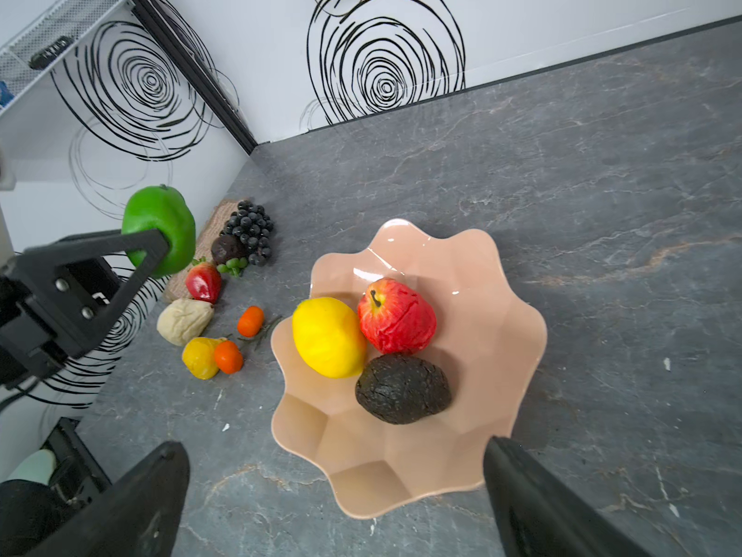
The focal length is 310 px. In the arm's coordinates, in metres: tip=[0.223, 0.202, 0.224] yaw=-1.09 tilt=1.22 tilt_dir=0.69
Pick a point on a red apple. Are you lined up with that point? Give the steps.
Red apple: pixel (399, 322)
Spot straight below the gripper: (474, 510)
Gap right in the image ~ -0.015 m
Gap up in the image ~ 0.126 m
Image right, in the arm's axes = (cos(yaw), sin(yaw)) = (cos(-1.09), sin(-1.09)) = (0.462, -0.887)
Image up, in the arm's axes = (-sin(yaw), cos(yaw)) = (0.887, 0.462)
Move = gap right * image right + gap up * image up = -0.015 * (0.462, -0.887) + 0.126 * (0.887, 0.462) = (0.105, 0.072) m
Target = tip + move = (0.223, 0.202) + (0.105, 0.072) = (0.328, 0.274) m
Distance to move = sqrt(0.105**2 + 0.072**2) = 0.127 m
Lined up (within 0.02 m)? 0.127 >= 0.02, so no
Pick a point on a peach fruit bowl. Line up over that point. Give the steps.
Peach fruit bowl: pixel (387, 465)
Spot straight below the gripper: (474, 510)
Gap right in the image ~ -0.053 m
Gap up in the image ~ 0.030 m
Image right, in the arm's axes = (cos(yaw), sin(yaw)) = (cos(-1.09), sin(-1.09)) = (0.462, -0.887)
Image up, in the arm's axes = (-sin(yaw), cos(yaw)) = (0.887, 0.462)
Move = gap right * image right + gap up * image up = -0.053 * (0.462, -0.887) + 0.030 * (0.887, 0.462) = (0.002, 0.061) m
Target = tip + move = (0.223, 0.202) + (0.002, 0.061) = (0.225, 0.263) m
Distance to move = sqrt(0.002**2 + 0.061**2) = 0.061 m
Lined up before the move (within 0.02 m)? 0.061 >= 0.02, so no
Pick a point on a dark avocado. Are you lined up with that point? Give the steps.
Dark avocado: pixel (402, 389)
Spot straight below the gripper: (474, 510)
Gap right in the image ~ -0.023 m
Gap up in the image ~ 0.074 m
Image right, in the arm's axes = (cos(yaw), sin(yaw)) = (cos(-1.09), sin(-1.09)) = (0.462, -0.887)
Image up, in the arm's axes = (-sin(yaw), cos(yaw)) = (0.887, 0.462)
Move = gap right * image right + gap up * image up = -0.023 * (0.462, -0.887) + 0.074 * (0.887, 0.462) = (0.055, 0.055) m
Target = tip + move = (0.223, 0.202) + (0.055, 0.055) = (0.278, 0.257) m
Distance to move = sqrt(0.055**2 + 0.055**2) = 0.078 m
Lined up (within 0.02 m)? 0.078 >= 0.02, so no
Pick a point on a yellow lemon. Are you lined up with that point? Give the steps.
Yellow lemon: pixel (331, 342)
Spot straight below the gripper: (474, 510)
Gap right in the image ~ -0.081 m
Gap up in the image ~ 0.122 m
Image right, in the arm's axes = (cos(yaw), sin(yaw)) = (cos(-1.09), sin(-1.09)) = (0.462, -0.887)
Image up, in the arm's axes = (-sin(yaw), cos(yaw)) = (0.887, 0.462)
Move = gap right * image right + gap up * image up = -0.081 * (0.462, -0.887) + 0.122 * (0.887, 0.462) = (0.071, 0.128) m
Target = tip + move = (0.223, 0.202) + (0.071, 0.128) = (0.294, 0.330) m
Distance to move = sqrt(0.071**2 + 0.128**2) = 0.146 m
Lined up (within 0.02 m)? 0.146 >= 0.02, so no
